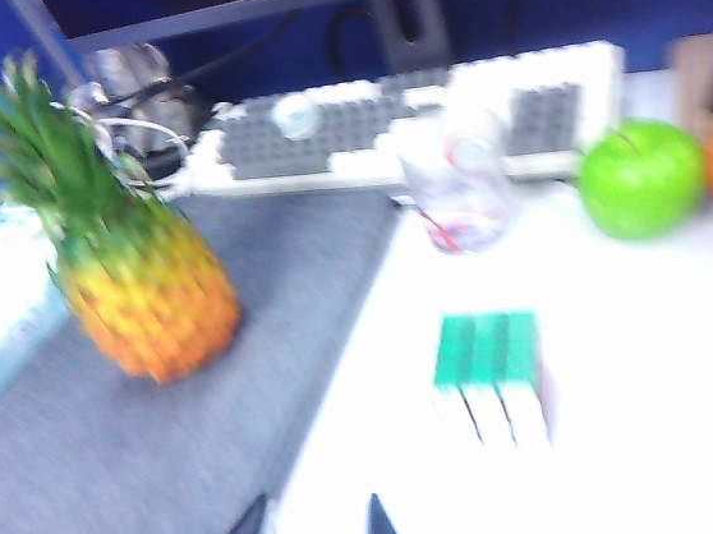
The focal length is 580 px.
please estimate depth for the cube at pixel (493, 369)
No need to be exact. 31 cm
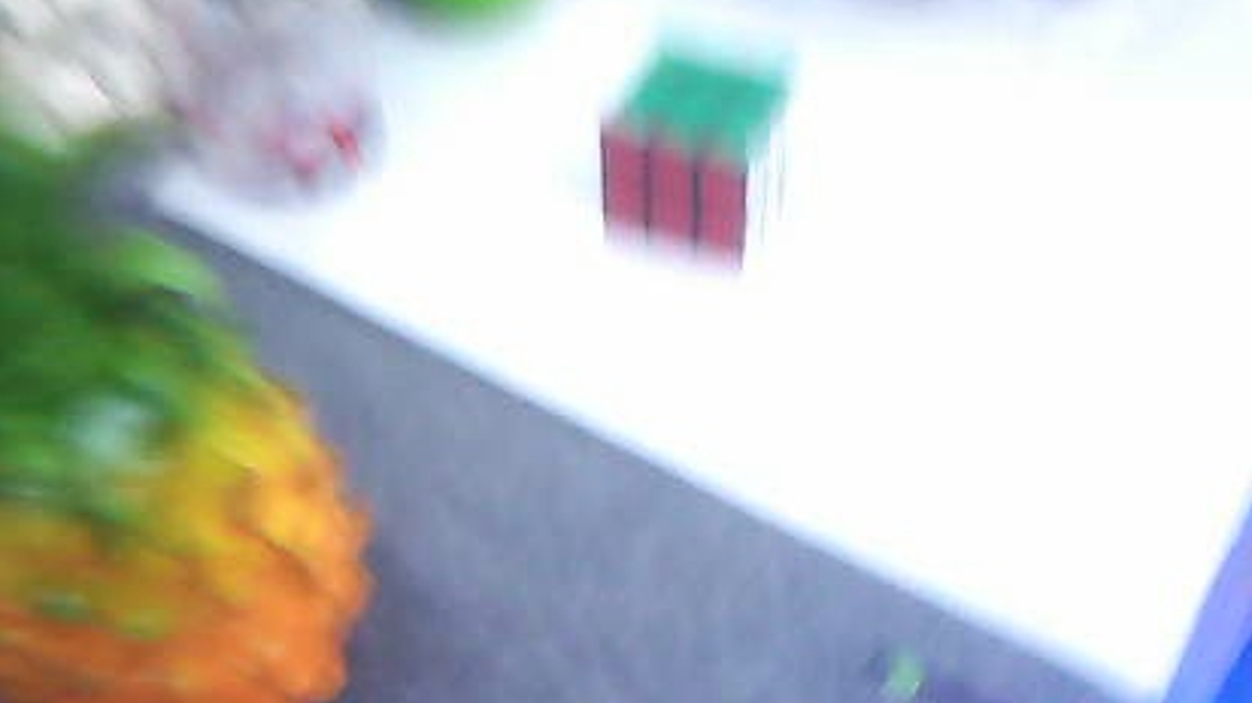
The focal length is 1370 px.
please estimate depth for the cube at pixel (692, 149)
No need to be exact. 47 cm
